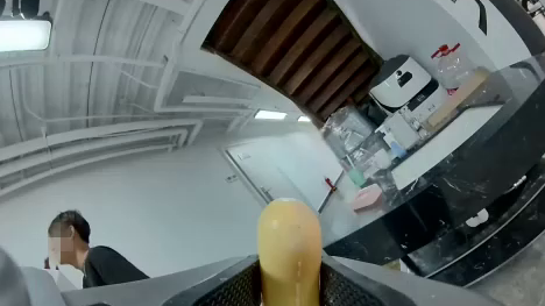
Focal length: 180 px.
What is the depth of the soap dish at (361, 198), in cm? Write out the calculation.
Physical size ~ 11.8 cm
Edge pixels: (352, 207), (380, 188)
Size in the image = sqrt((380 - 352)**2 + (207 - 188)**2) = 34 px
Depth = focal length * physical size / size in the image = 180 * 11.8 / 34 = 62.5 cm
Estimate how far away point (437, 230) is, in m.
0.364
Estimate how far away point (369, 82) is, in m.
2.425
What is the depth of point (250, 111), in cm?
297.6
